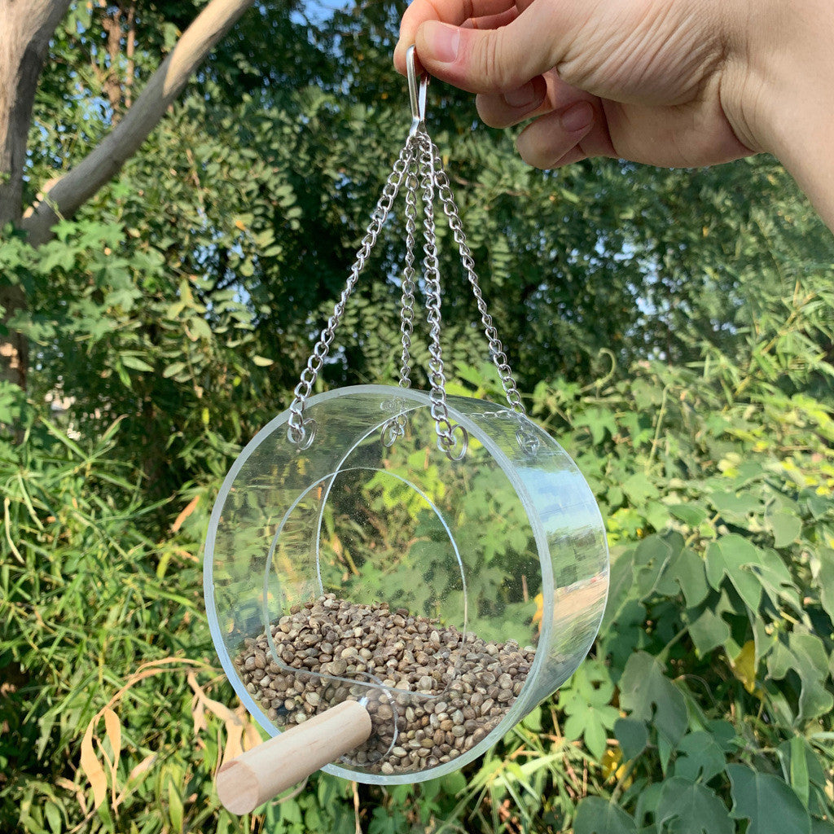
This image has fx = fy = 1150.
Q1. At what distance from the camera does the carabiner clip at 416,91 appear?
(a) 32 cm
(b) 46 cm
(c) 23 cm
(d) 16 cm
A1. b

Q2. The bird feeder hanging chain at 430,183 length?
(a) 34 cm
(b) 16 cm
A2. b

Q3. How far does the wooden perch at 291,756 lie from the point of view of this shot?
(a) 78 cm
(b) 39 cm
(c) 156 cm
A3. b

Q4. If I'm looking through this camera, how far away is the pile of seed at 392,661?
(a) 46 cm
(b) 81 cm
A4. a

Q5. Depth of the bird feeder hanging chain at 430,183 from the viewer?
(a) 13 cm
(b) 46 cm
(c) 87 cm
(d) 24 cm
A5. b

Q6. Estimate how far the pile of seed at 392,661 lies from the bird feeder hanging chain at 430,183 in the physical scene.
(a) 19 cm
(b) 28 cm
A6. a

